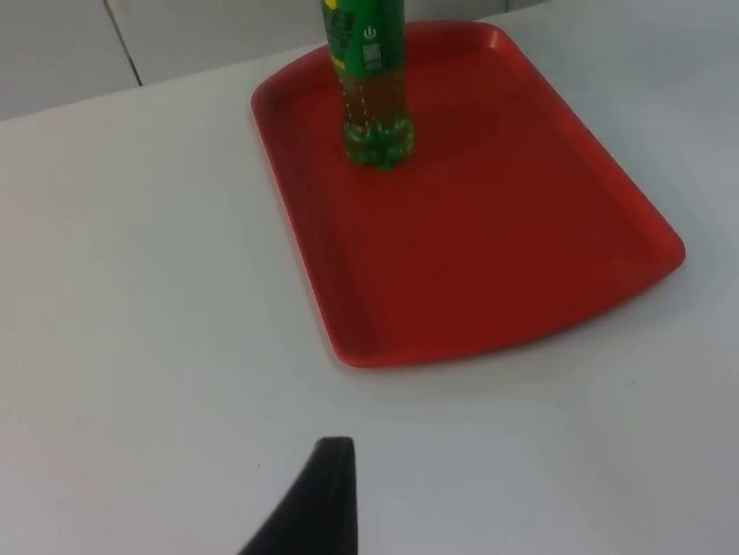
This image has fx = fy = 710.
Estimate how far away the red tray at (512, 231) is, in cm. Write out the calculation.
Physical size: about 25.6 cm
Edge pixels: (297, 238), (593, 137)
Size in the image = sqrt((593 - 297)^2 + (238 - 137)^2) = 313 px
Depth = focal length * physical size / size in the image = 710 * 25.6 / 313 = 58.1 cm
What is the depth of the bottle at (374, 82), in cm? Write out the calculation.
Physical size: about 4.9 cm
Edge pixels: (339, 85), (404, 80)
Size in the image = sqrt((404 - 339)^2 + (85 - 80)^2) = 65 px
Depth = focal length * physical size / size in the image = 710 * 4.9 / 65 = 53.5 cm
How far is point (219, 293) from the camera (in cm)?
53.0
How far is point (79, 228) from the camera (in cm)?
59.1
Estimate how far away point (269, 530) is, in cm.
8.6
